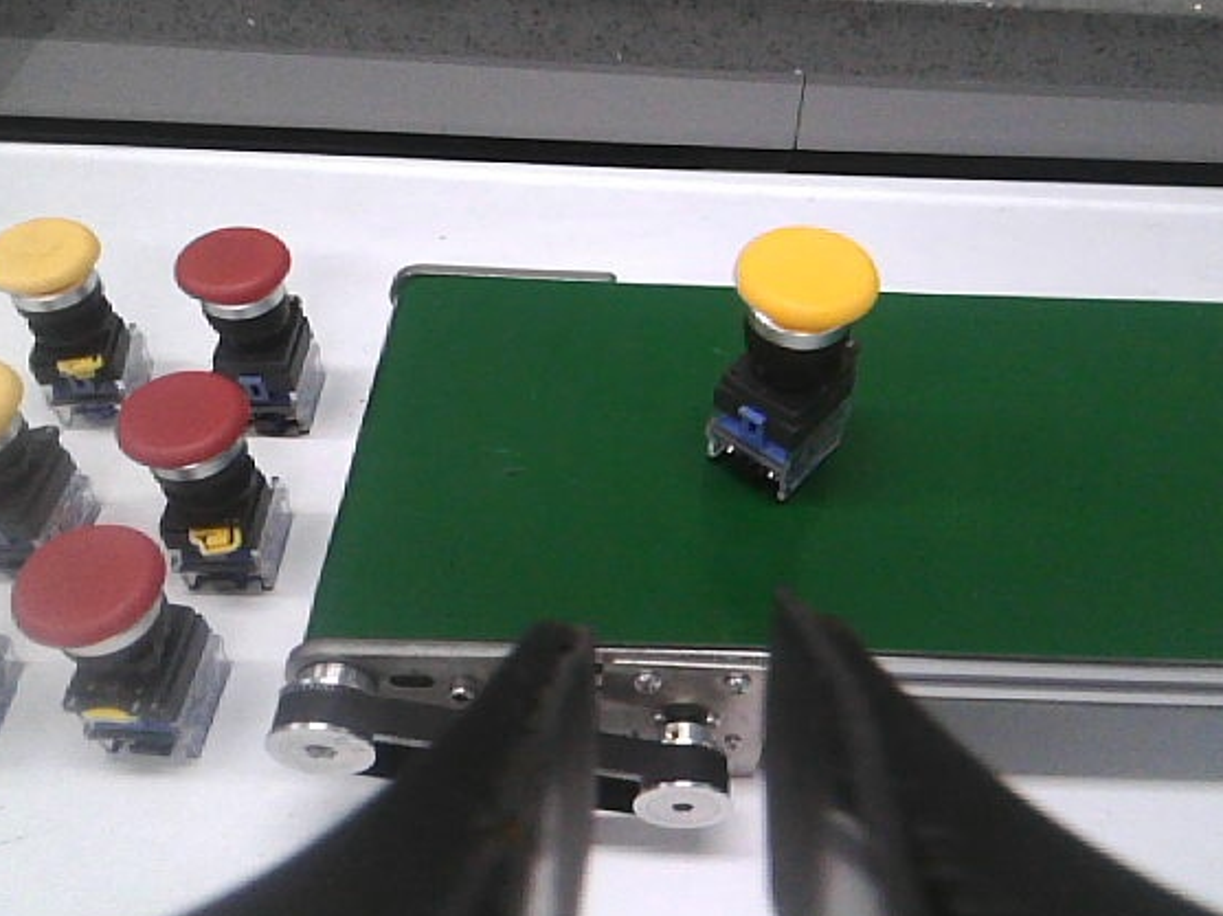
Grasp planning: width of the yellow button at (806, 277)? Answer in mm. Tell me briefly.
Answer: Best guess: 37 mm.
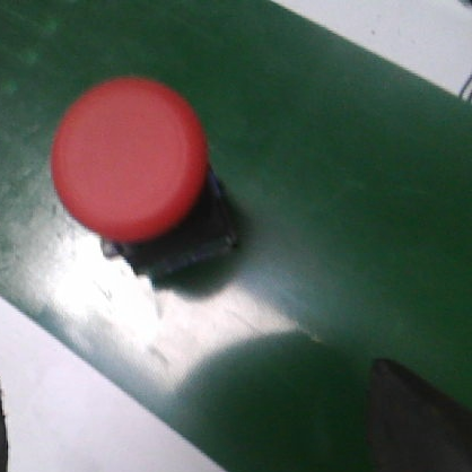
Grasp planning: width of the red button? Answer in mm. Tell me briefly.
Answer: Best guess: 35 mm.
